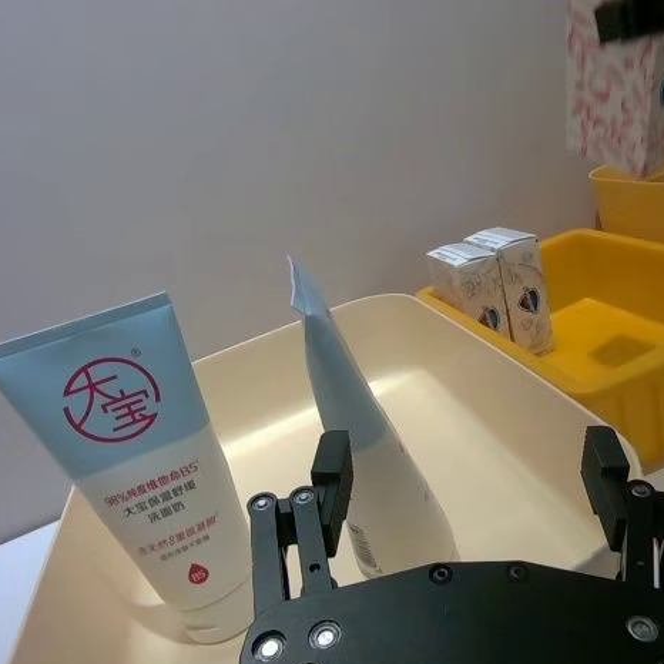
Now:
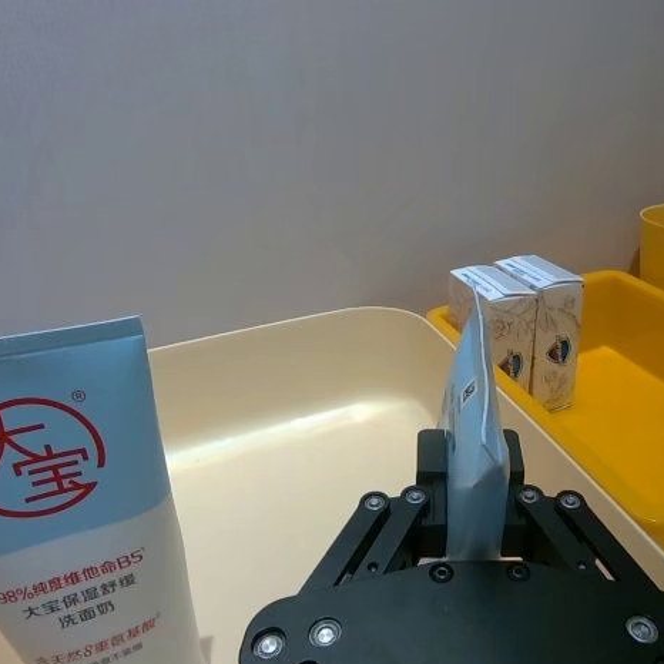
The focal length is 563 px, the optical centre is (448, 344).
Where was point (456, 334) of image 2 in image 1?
[442, 304]
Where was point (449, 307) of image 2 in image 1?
[434, 284]
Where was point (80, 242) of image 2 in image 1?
[129, 283]
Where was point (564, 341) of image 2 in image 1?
[532, 291]
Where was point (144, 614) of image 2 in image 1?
[206, 513]
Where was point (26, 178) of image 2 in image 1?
[83, 240]
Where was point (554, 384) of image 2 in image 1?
[533, 330]
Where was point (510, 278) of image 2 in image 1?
[475, 247]
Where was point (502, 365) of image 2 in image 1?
[480, 320]
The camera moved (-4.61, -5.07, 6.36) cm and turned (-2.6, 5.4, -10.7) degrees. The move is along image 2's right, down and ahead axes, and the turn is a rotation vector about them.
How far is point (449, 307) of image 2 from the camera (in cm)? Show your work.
Same point in image 1: (434, 284)
Lens distortion: small
With the camera's turn undone = (434, 284) rotated by (2.6, -5.4, 10.7) degrees = (395, 251)
Shift in y = 251 - 307 = -56 px
Pixels from centre = 251 - 344 = -93 px
Depth = (focal length * move down - pixels from centre * move ahead) / shift = (563 * (-5.07) - (-93) * 6.36) / (-56) = (-2854.41 - (-591.48)) / (-56) = -2262.93 / (-56) = 40.4 cm
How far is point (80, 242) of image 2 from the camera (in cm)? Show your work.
Same point in image 1: (129, 283)
Lens distortion: small
With the camera's turn undone = (129, 283) rotated by (2.6, -5.4, 10.7) degrees = (73, 185)
Shift in y = 185 - 242 = -57 px
Pixels from centre = 185 - 344 = -159 px
Depth = (focal length * move down - pixels from centre * move ahead) / shift = (563 * (-5.07) - (-159) * 6.36) / (-57) = (-2854.41 - (-1011.24)) / (-57) = -1843.17 / (-57) = 32.3 cm
